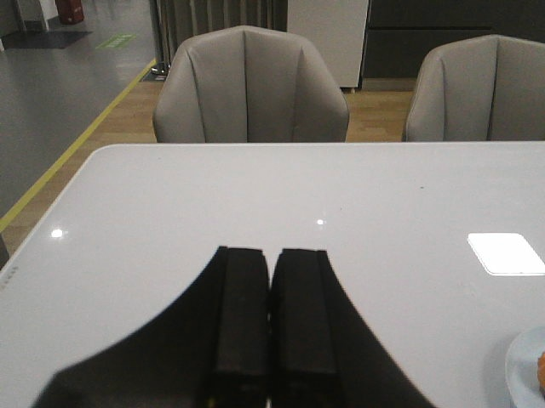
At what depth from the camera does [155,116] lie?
0.983m

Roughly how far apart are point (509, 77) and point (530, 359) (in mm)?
784

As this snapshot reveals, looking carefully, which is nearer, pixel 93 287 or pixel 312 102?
pixel 93 287

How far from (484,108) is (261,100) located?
556mm

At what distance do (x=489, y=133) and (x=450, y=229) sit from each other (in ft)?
1.793

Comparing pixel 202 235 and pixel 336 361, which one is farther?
pixel 202 235

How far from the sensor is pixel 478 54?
1009 millimetres

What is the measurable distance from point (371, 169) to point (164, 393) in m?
0.748

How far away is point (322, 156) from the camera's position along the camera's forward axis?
0.823 meters

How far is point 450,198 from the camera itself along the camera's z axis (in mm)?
700

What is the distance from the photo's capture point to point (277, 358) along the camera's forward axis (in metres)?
0.076

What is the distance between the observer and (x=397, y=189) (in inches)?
28.43

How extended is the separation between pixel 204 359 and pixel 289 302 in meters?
0.025

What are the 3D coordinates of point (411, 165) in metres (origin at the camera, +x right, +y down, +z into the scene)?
(0.263, -0.038, 0.794)

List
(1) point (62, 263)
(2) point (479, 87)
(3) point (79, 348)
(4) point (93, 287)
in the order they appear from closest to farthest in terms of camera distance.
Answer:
1. (3) point (79, 348)
2. (4) point (93, 287)
3. (1) point (62, 263)
4. (2) point (479, 87)

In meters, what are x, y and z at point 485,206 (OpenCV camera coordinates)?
(0.344, 0.034, 0.681)

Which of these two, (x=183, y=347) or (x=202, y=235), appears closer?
(x=183, y=347)

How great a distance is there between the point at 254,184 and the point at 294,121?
40.9cm

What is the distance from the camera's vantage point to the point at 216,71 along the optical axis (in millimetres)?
1061

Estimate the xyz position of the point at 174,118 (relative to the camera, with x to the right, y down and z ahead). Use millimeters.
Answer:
(-234, -159, 996)

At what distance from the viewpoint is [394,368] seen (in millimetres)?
74

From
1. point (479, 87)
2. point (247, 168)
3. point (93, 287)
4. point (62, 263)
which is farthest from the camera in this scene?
point (479, 87)

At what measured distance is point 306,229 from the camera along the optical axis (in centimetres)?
62.5
